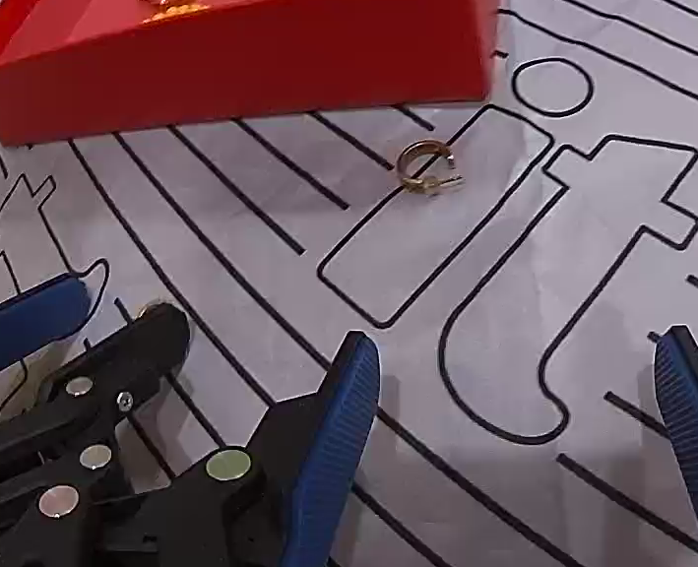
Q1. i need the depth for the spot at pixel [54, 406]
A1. 0.122 m.

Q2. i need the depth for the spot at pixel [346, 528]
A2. 0.141 m.

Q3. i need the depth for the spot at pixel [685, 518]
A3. 0.113 m.

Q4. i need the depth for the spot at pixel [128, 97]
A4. 0.210 m.

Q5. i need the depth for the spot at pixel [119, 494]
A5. 0.103 m.

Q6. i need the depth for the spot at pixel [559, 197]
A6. 0.158 m.

